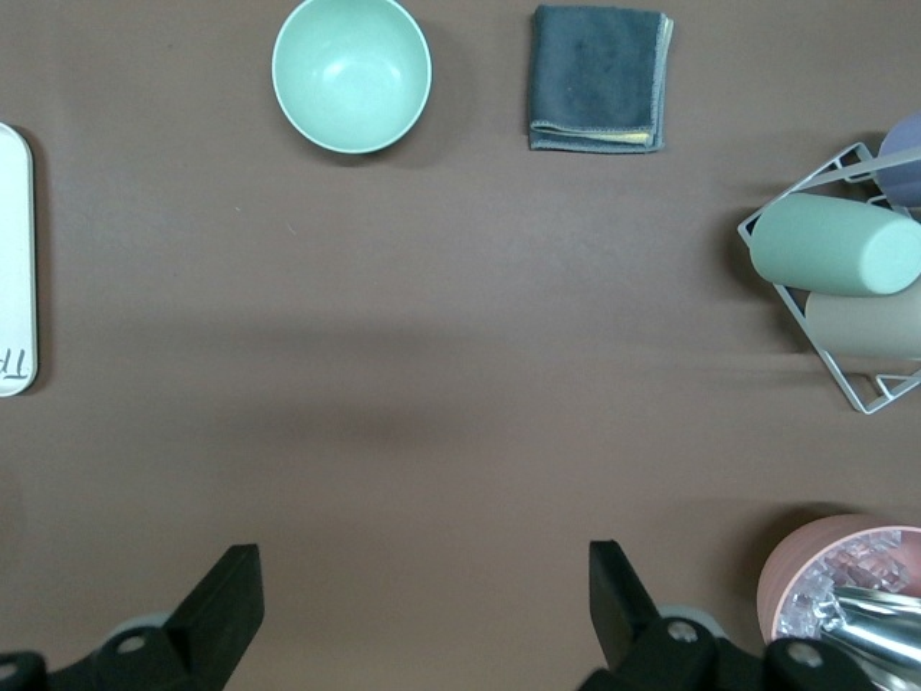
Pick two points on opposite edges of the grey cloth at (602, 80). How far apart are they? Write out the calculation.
Real size ≈ 12.5 cm
Endpoints: (528, 75), (665, 85)
Size in the image = √((665 − 528)² + (85 − 75)²) = 137 px
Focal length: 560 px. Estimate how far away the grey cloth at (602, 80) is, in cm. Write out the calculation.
Depth = focal length × real size / size in the image = 560 × 12.5 / 137 = 51.1 cm
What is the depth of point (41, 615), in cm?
59.1
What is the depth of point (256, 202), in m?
0.54
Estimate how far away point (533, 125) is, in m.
0.51
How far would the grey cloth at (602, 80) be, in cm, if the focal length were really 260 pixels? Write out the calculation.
Depth = focal length × real size / size in the image = 260 × 12.5 / 137 = 23.7 cm
